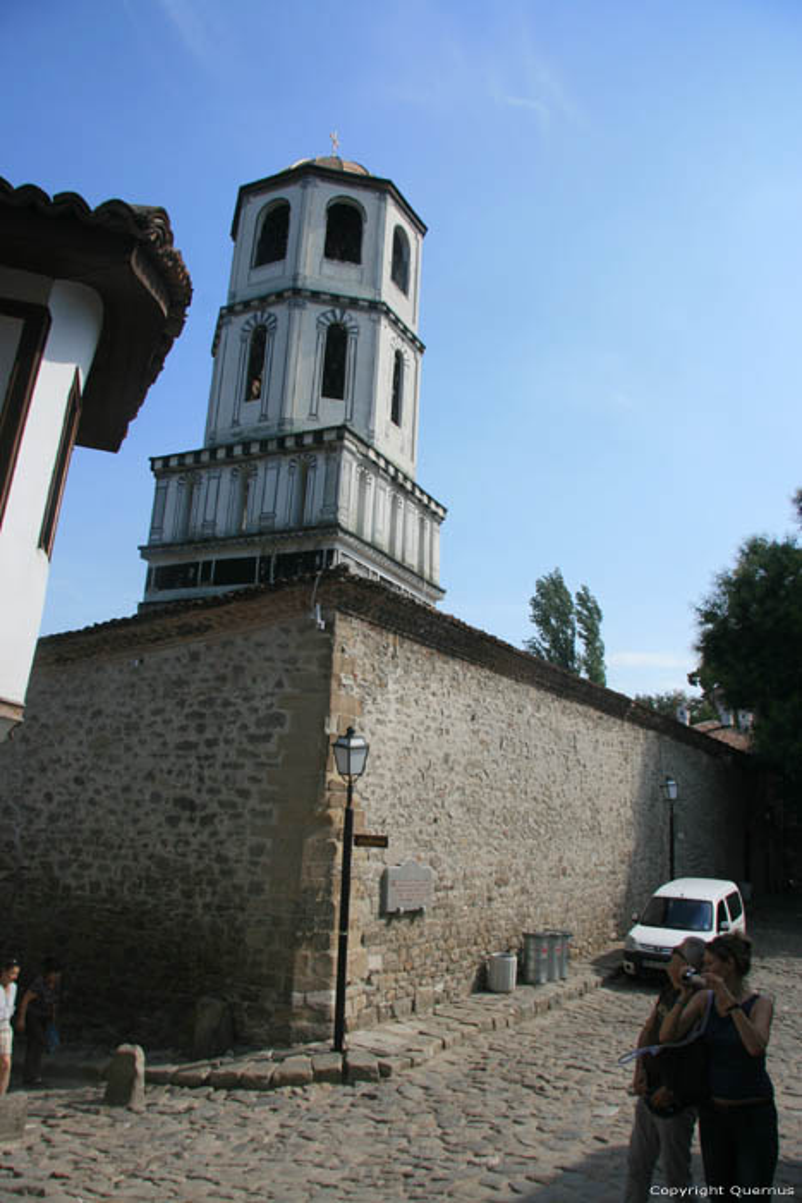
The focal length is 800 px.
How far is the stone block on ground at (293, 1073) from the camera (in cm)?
712.1
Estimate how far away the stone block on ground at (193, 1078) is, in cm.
731.4
